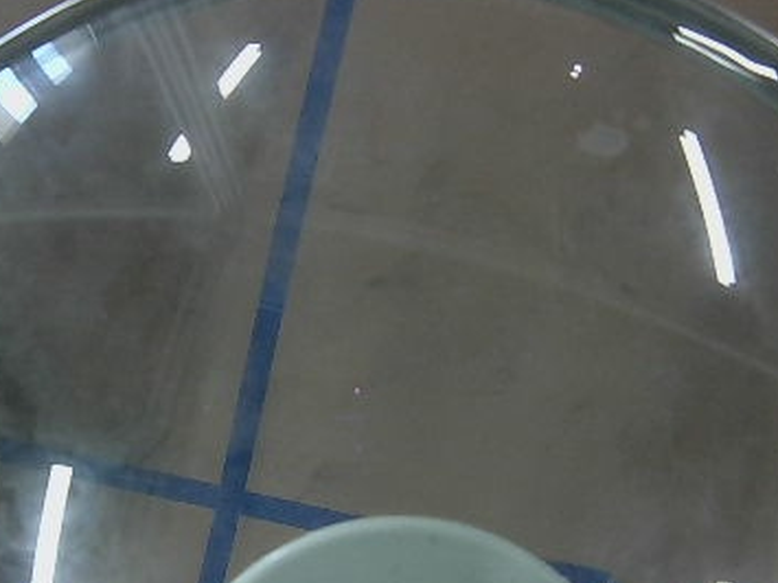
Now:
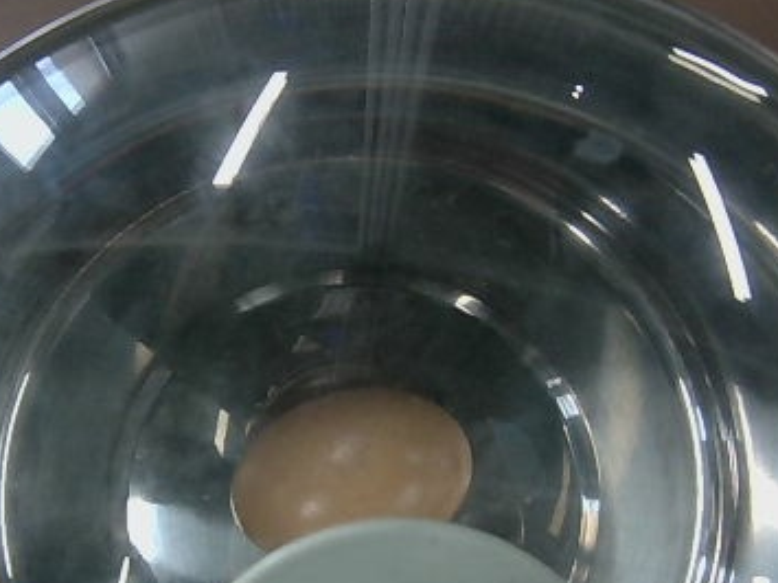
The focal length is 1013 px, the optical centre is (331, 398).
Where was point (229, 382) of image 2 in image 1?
out of view
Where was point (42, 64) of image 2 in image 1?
moved
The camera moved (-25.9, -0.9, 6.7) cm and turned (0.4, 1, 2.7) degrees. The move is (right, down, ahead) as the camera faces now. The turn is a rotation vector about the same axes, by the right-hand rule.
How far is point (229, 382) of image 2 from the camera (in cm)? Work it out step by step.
In image 1: out of view, so can't triangulate
Depth ≈ 26.2 cm
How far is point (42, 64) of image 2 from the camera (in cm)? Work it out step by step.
In image 1: it moved, so can't triangulate
Depth ≈ 16.8 cm
